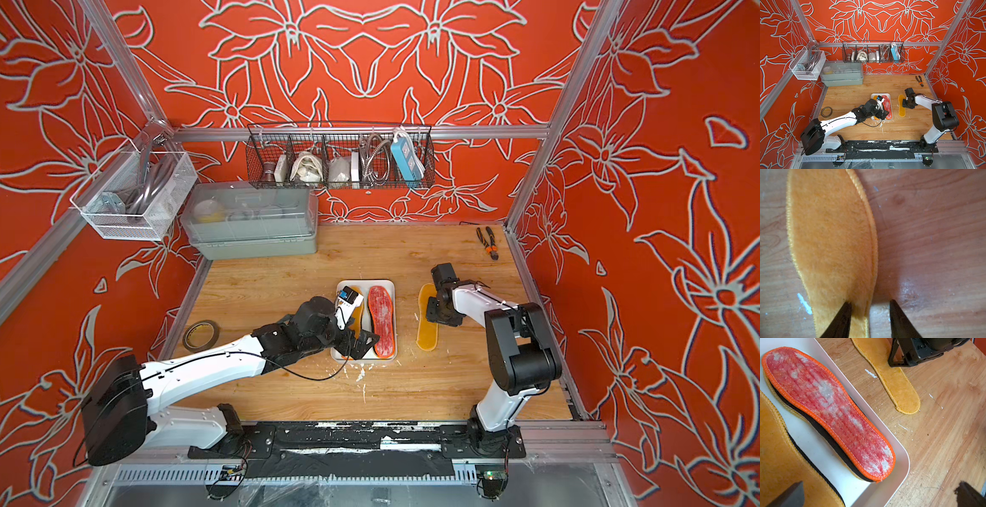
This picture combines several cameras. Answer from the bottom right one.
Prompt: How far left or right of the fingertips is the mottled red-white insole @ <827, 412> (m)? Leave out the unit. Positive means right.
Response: -0.070

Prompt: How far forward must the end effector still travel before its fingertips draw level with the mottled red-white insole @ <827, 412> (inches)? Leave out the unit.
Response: 4.8

